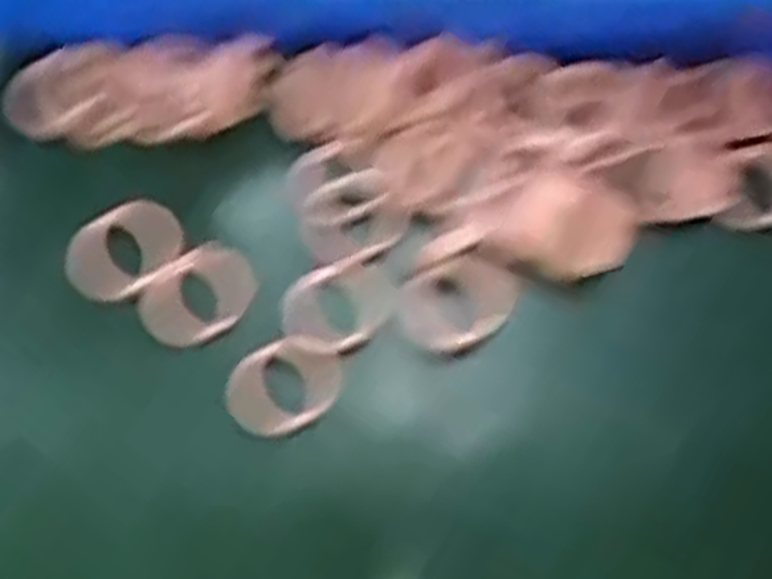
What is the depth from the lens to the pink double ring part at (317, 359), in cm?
33.4
